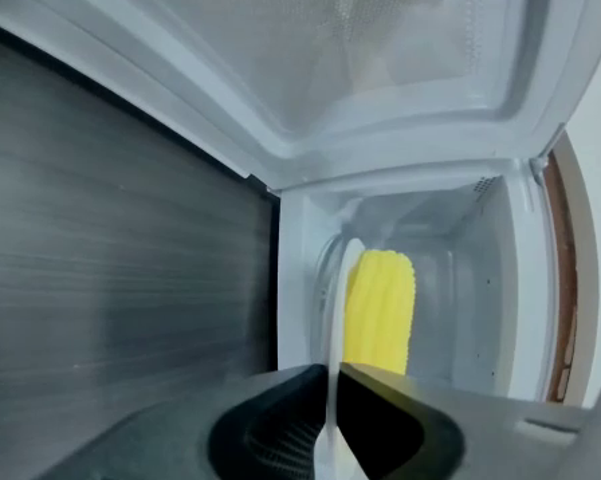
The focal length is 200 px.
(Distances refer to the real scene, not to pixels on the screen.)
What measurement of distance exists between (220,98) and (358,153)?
10.1 cm

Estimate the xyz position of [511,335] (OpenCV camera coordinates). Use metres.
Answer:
(0.154, 0.066, 0.090)

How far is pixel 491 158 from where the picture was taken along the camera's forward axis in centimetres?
10.8

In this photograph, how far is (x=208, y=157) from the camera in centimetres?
16.1

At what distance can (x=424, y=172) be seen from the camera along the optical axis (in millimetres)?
145

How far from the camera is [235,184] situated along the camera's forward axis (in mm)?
183

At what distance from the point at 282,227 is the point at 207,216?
7.4 cm

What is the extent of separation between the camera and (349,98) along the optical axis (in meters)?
0.108

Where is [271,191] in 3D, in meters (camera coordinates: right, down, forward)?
(-0.030, -0.050, 0.208)

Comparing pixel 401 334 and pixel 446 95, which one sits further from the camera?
pixel 401 334

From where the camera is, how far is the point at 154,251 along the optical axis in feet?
0.396

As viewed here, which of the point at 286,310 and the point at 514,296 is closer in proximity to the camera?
the point at 514,296

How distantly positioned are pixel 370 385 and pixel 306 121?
154mm

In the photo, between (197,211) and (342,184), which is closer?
(197,211)

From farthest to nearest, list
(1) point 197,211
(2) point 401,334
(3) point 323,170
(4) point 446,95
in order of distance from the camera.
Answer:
(3) point 323,170
(1) point 197,211
(2) point 401,334
(4) point 446,95

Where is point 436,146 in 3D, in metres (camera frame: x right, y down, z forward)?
(0.093, -0.070, 0.121)

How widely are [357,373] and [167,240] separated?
141 millimetres

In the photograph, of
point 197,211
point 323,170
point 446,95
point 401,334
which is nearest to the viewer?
point 446,95

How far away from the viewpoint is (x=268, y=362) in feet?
0.625

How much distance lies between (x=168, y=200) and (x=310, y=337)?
164 mm

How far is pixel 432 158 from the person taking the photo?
13.1 centimetres

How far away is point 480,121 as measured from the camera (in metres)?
0.089

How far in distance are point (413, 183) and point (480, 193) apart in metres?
0.064
